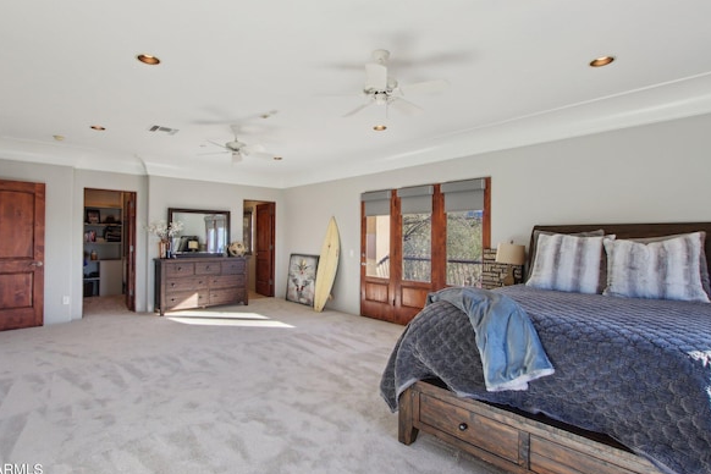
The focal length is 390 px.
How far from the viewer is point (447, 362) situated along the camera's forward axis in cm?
227

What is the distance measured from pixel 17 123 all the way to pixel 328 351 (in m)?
4.39

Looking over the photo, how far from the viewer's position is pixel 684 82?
3.21 metres

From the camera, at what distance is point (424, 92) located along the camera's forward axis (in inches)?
114

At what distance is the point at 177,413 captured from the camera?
9.37 feet

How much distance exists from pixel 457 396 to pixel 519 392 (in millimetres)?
351

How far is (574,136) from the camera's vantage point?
4.10m

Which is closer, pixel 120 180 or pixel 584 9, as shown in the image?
pixel 584 9

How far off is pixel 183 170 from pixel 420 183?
413 cm

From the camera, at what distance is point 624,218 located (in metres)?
3.79

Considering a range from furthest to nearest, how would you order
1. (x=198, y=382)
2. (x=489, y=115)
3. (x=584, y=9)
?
(x=489, y=115), (x=198, y=382), (x=584, y=9)

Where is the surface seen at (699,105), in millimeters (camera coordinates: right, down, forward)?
(2928, -1121, 3396)

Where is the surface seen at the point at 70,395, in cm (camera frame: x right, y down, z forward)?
(-231, 128, 312)

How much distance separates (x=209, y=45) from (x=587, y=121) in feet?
11.7

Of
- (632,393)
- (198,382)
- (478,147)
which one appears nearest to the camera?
(632,393)

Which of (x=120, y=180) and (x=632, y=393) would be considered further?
(x=120, y=180)

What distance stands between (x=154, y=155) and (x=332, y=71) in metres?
4.22

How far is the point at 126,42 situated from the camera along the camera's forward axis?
256cm

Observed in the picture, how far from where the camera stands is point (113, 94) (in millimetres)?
3481

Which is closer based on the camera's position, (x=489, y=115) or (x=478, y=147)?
(x=489, y=115)

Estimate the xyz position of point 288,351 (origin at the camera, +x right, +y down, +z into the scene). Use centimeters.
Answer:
(-75, 128, 439)

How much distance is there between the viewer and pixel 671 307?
2536 millimetres

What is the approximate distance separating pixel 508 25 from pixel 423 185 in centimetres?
320
